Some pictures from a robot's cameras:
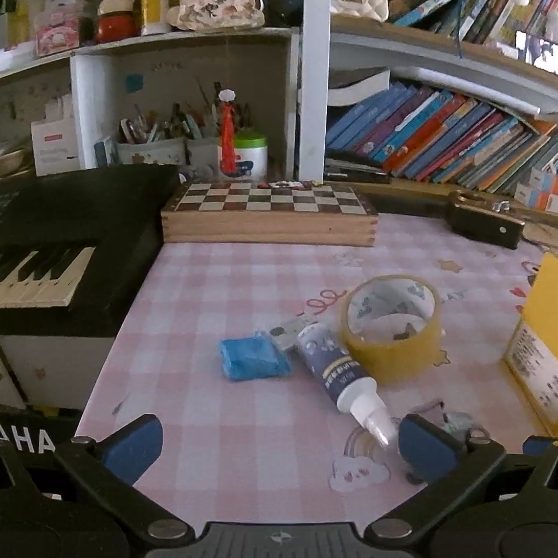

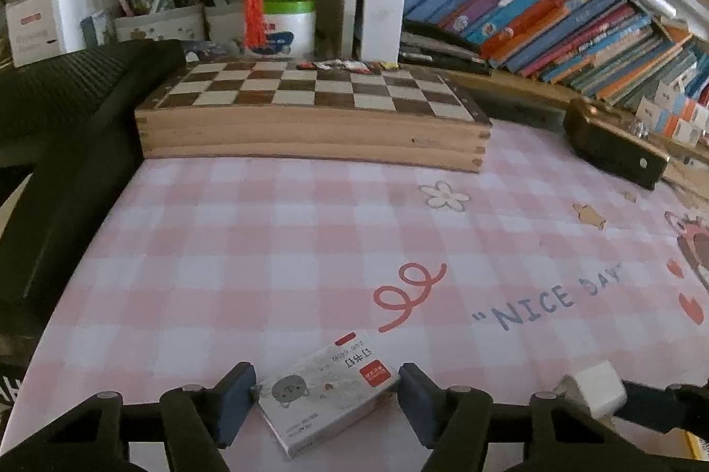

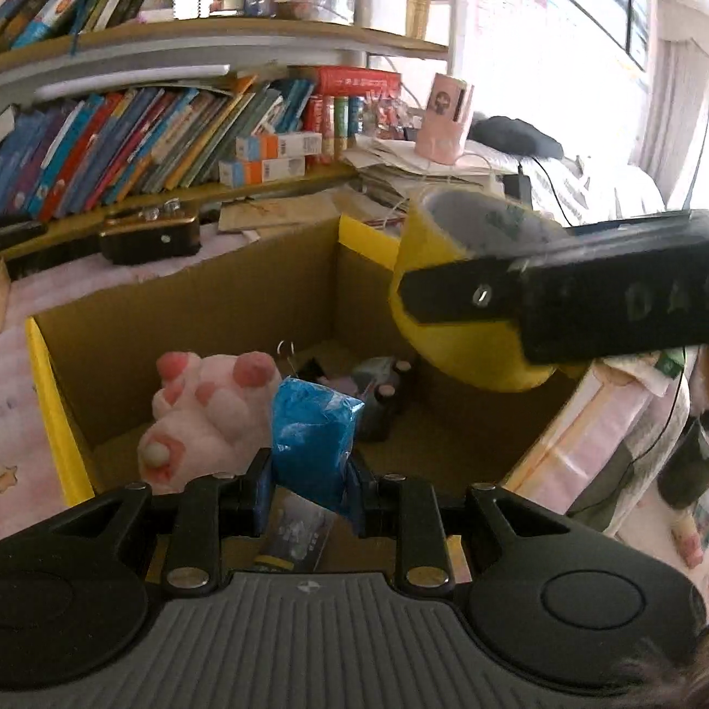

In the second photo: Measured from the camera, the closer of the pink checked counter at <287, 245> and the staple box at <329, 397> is the staple box.
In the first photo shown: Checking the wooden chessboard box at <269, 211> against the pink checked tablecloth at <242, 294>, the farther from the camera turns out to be the wooden chessboard box.
